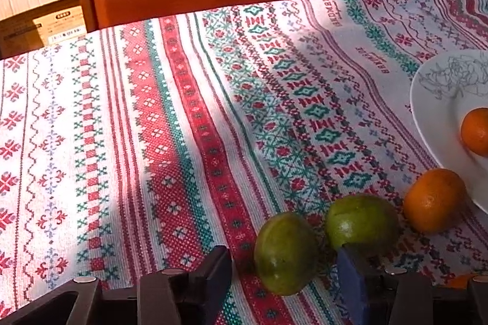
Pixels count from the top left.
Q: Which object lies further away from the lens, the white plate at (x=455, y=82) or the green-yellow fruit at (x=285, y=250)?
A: I'd go with the white plate.
